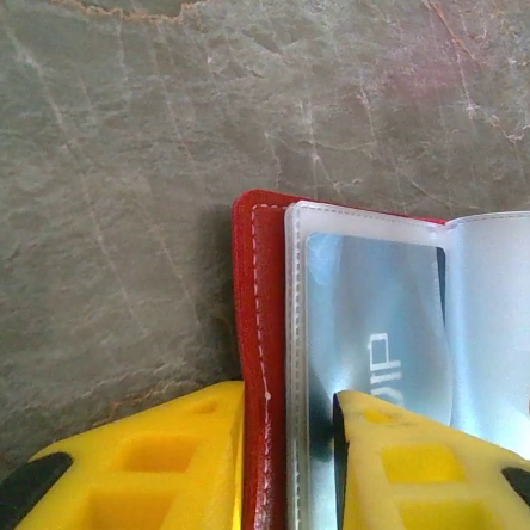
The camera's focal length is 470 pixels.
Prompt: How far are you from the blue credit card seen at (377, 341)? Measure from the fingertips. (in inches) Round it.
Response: 1 inch

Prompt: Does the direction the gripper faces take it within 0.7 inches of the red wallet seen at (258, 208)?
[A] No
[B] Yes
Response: A

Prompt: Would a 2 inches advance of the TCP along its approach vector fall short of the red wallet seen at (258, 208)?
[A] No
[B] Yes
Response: A

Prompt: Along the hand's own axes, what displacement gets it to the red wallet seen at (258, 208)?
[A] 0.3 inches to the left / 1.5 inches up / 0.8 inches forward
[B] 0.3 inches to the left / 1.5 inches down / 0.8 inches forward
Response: A

